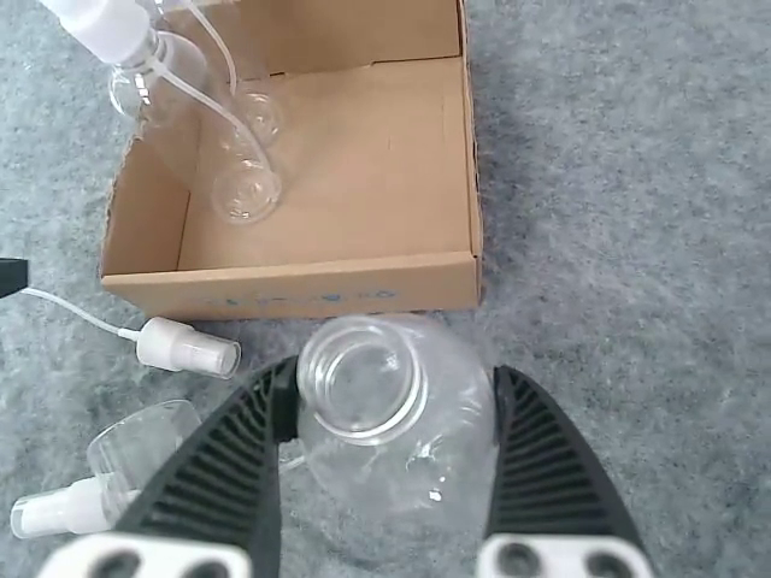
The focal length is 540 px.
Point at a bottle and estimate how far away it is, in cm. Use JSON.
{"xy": [398, 420], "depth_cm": 11.9}
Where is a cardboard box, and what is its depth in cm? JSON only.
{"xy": [374, 231], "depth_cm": 34.8}
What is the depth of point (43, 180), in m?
0.43
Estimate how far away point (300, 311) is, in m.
0.32
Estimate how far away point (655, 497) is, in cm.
26.7
